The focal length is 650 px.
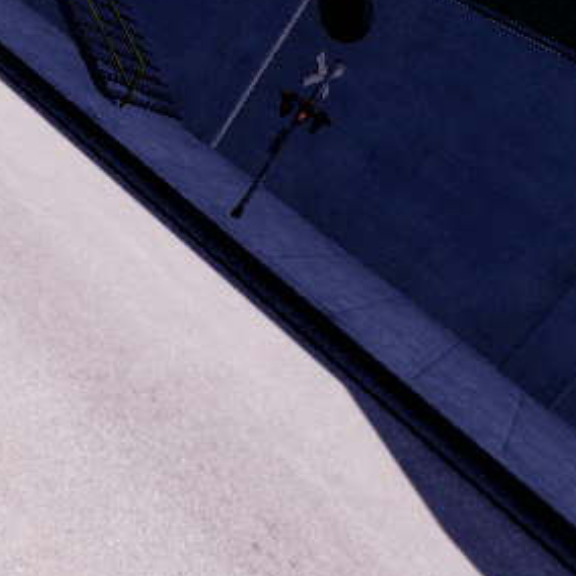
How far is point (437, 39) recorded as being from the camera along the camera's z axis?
39.9 ft

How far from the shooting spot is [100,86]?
1175 cm

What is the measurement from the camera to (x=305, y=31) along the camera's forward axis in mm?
13071

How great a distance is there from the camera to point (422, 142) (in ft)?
40.7

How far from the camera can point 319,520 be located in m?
5.19

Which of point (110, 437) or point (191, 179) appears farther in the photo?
point (191, 179)

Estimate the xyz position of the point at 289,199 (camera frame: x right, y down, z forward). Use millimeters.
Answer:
(-50, -1886, 13435)

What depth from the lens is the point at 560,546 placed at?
762 cm

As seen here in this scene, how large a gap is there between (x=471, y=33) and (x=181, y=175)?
5.97 meters

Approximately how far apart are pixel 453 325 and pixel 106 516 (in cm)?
955

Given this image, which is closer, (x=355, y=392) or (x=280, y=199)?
(x=355, y=392)

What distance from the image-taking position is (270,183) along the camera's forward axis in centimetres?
1356

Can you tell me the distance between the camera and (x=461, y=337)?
40.7 feet

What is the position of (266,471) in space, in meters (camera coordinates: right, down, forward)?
(-0.21, 1.39, 5.26)

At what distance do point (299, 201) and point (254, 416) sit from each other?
8.07 metres

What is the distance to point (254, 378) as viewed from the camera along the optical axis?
21.3 feet

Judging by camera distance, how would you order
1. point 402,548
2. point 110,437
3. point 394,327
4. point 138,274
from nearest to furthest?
point 110,437 → point 402,548 → point 138,274 → point 394,327

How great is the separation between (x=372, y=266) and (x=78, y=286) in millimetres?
7993

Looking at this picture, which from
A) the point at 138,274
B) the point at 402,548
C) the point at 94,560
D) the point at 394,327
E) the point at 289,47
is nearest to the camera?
the point at 94,560

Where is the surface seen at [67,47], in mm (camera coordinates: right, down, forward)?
(-5135, -5634, 14004)

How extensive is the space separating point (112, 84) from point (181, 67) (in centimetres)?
169

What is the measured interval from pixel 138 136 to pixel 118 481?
7877 mm

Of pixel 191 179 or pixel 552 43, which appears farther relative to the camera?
pixel 552 43
